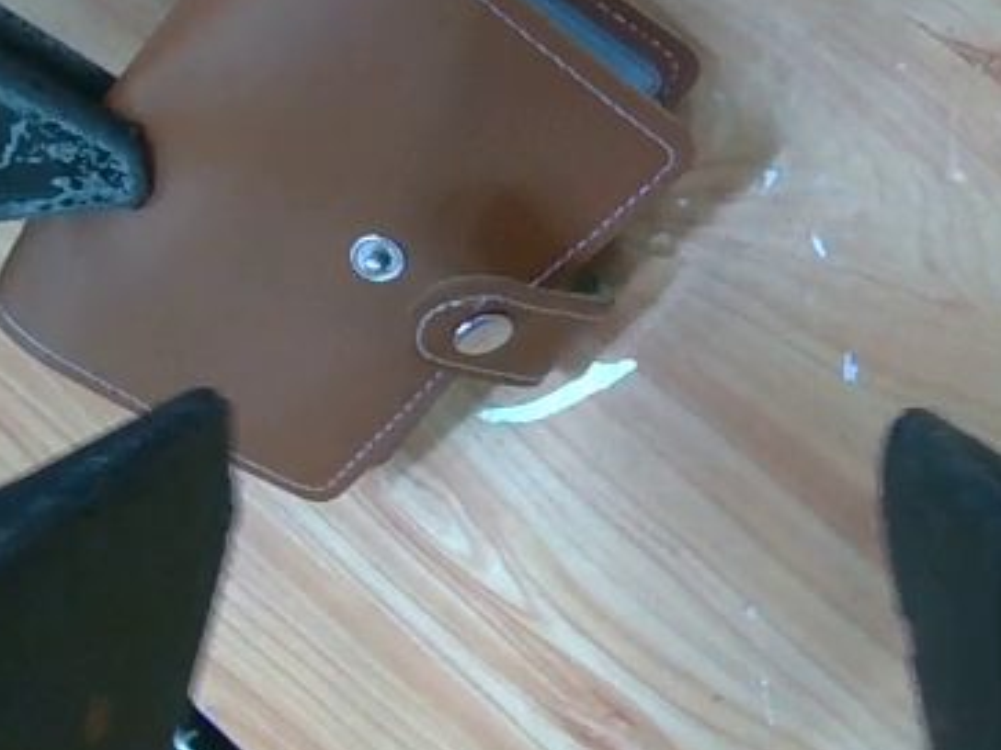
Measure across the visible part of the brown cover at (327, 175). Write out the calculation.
Actual size ≈ 8.2 cm
Opposite edges: (145, 47), (563, 340)
Apparent size = √((563 - 145)² + (340 - 47)²) = 510 px
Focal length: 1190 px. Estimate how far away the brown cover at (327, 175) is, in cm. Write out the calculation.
Distance = focal length × actual size / apparent size = 1190 × 8.2 / 510 = 19.1 cm
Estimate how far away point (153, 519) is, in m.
0.121
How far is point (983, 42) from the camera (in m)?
0.188
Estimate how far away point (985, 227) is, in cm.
18.9
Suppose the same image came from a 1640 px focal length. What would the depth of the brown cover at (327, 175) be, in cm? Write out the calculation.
Distance = focal length × actual size / apparent size = 1640 × 8.2 / 510 = 26.4 cm
